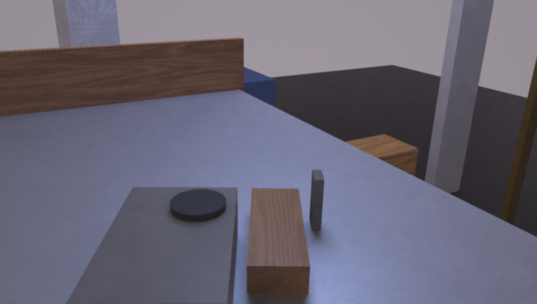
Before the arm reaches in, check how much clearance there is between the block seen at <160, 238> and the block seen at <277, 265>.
1.1 centimeters

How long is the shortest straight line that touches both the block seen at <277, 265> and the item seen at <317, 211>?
1.2 centimeters

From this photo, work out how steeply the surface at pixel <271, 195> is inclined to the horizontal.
0 degrees

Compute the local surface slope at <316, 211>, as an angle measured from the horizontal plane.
90 degrees

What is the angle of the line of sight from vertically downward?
69 degrees

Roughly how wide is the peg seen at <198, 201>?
5.2 centimeters

